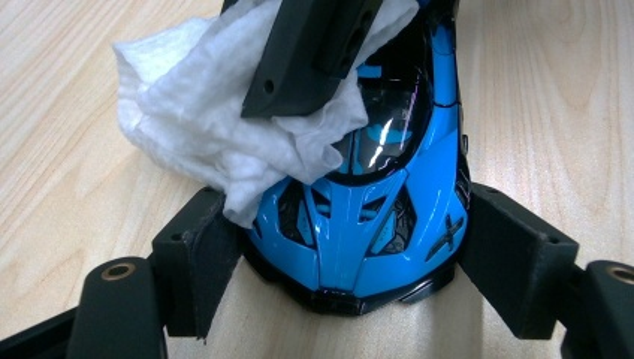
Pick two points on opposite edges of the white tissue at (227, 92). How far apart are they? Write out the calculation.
True size ≈ 5.3 cm
Endpoints: (164, 31), (316, 177)
Size in pixels = √((316 - 164)² + (177 - 31)²) = 211 px
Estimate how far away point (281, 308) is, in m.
0.10
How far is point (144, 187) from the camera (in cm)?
12.4
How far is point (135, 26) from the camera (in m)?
0.17
